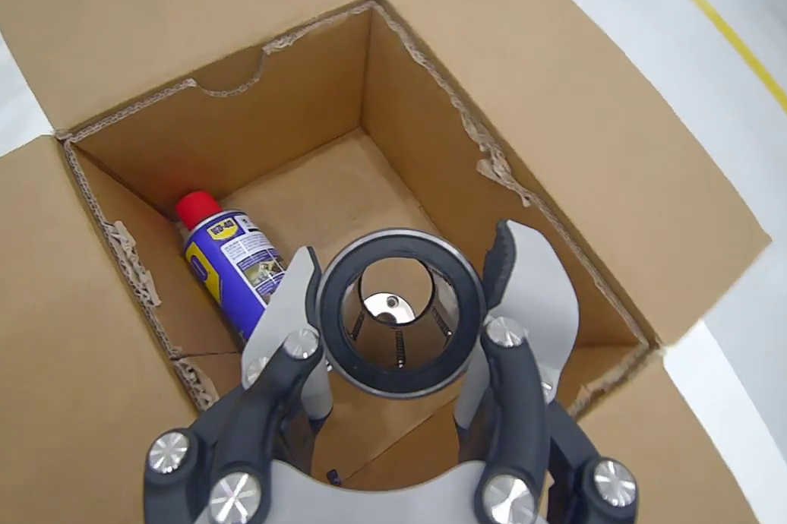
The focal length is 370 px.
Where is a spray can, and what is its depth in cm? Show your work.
Location: (234, 267)
Edge pixels: (199, 280), (264, 234)
Apparent span = sqrt((264 - 199)^2 + (280 - 234)^2) = 80 px
Actual span: about 6.3 cm
Depth = focal length * actual span / apparent span = 370 * 6.3 / 80 = 29.1 cm
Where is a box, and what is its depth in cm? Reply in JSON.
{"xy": [292, 108], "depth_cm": 30.8}
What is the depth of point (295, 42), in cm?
25.0
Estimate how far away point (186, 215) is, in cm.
31.1
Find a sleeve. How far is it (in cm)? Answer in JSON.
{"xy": [400, 385], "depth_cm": 9.8}
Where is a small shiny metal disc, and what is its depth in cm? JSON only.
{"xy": [383, 305], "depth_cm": 33.8}
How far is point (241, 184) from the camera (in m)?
0.361
